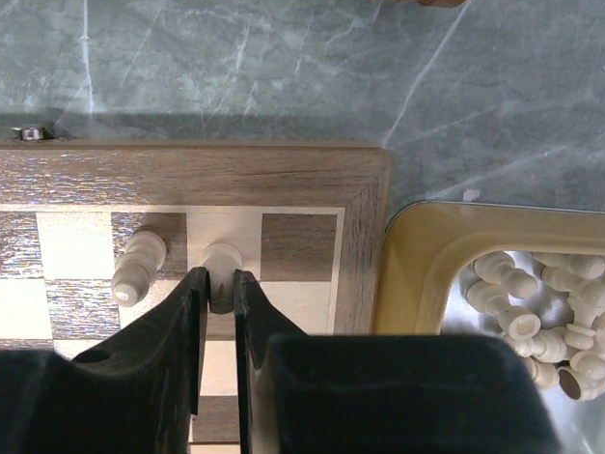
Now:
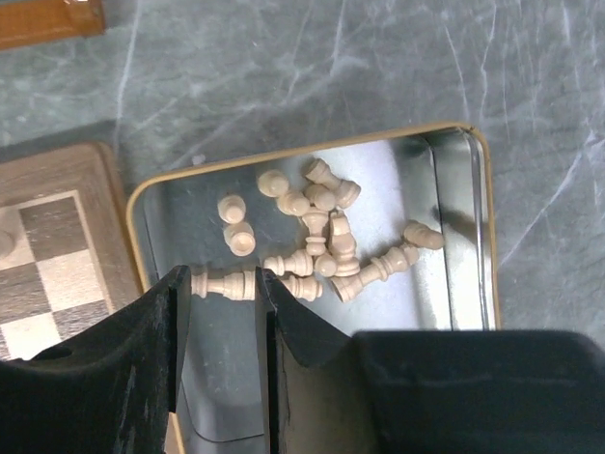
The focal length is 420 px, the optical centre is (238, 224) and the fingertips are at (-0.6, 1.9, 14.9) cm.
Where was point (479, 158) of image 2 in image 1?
out of view
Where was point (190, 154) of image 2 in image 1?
[464, 185]
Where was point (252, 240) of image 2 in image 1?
[534, 324]
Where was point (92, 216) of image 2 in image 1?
[350, 245]
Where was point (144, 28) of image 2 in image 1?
[479, 7]
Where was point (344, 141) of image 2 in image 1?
out of view
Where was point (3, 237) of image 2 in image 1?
[232, 242]
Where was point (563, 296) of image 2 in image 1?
out of view
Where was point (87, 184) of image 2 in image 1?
[360, 205]
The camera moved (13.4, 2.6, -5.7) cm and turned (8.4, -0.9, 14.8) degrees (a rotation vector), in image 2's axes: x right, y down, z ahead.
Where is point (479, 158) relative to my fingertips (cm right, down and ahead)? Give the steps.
Same point in image 1: out of view, so can't triangulate
Estimated depth ≈ 21.1 cm
Right of the camera = (x - centre x) · depth / focal length = (479 - 238) · 21.1 / 420 = 12.1 cm
Down from the camera = (y - centre y) · depth / focal length = (158 - 224) · 21.1 / 420 = -3.3 cm
Offset = (right, down, depth) - fingertips = (12.1, -3.3, 21.1) - (-0.6, 1.9, 14.9) = (12.7, -5.2, 6.2) cm
Between the fingers? no
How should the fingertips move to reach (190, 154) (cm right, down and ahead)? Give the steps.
Same point in image 1: (464, 185)
Lens distortion: small
Corrected for the turn = (464, 185) rotated by (-8.4, 0.9, -14.8) degrees = (460, 189)
Shift in x = 460 - 190 = 270 px
Pixels from centre = 460 - 238 = 222 px
Depth = (focal length · move right - pixels from centre · move ahead) / shift = (420 · 13.4 - 222 · (-5.7)) / 270 = (5628 - (-1265.4)) / 270 = 6893.4 / 270 = 25.5 cm
Right of the camera = (x - centre x) · depth / focal length = (190 - 238) · 25.5 / 420 = -2.9 cm
Down from the camera = (y - centre y) · depth / focal length = (154 - 224) · 25.5 / 420 = -4.2 cm
Offset = (right, down, depth) - fingertips = (-2.9, -4.2, 25.5) - (-0.6, 1.9, 14.9) = (-2.3, -6.1, 10.6) cm
Between the fingers? no
